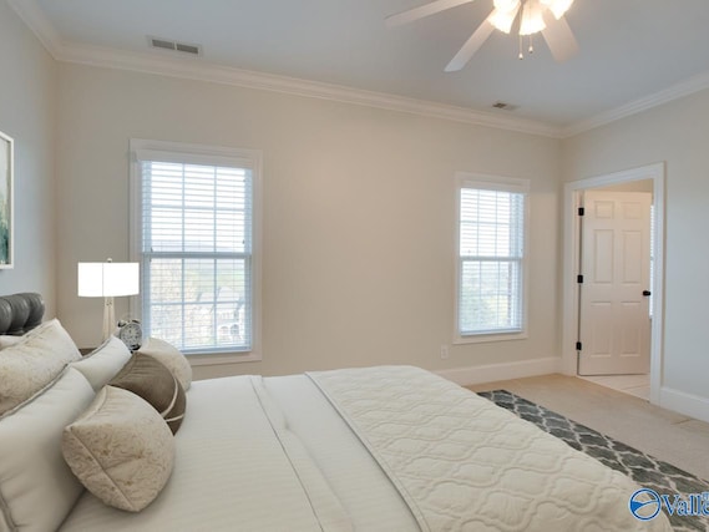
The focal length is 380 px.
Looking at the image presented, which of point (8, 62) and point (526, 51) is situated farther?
point (526, 51)

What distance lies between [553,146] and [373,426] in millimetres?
4148

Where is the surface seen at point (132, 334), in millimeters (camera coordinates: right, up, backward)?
(-1462, -451, -2467)

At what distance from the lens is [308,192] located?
331cm

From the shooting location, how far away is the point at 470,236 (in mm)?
4000

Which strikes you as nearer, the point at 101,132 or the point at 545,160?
the point at 101,132

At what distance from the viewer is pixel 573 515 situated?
1.07 meters

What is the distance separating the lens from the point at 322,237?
3.37m

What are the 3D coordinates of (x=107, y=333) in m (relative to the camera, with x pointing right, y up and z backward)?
(-1.60, -0.43, -2.42)

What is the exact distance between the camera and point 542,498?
109 centimetres

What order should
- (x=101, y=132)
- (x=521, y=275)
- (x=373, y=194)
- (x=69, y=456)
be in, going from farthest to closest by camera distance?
1. (x=521, y=275)
2. (x=373, y=194)
3. (x=101, y=132)
4. (x=69, y=456)

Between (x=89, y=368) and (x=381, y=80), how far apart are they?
9.61 ft

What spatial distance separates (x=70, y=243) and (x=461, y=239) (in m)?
3.44

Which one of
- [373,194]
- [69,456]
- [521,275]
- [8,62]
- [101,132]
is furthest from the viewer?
[521,275]

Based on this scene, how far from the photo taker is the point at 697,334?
10.5 ft

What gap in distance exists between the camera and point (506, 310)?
420 cm

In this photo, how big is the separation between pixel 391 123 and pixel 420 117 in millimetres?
326

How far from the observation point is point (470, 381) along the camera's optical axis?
3.95 m

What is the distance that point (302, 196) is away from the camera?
329 cm

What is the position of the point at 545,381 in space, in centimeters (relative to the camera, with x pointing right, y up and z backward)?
(205, -125, -406)

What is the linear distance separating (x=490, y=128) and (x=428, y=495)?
3821 millimetres

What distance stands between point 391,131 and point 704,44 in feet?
7.61

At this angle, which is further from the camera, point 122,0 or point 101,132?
point 101,132
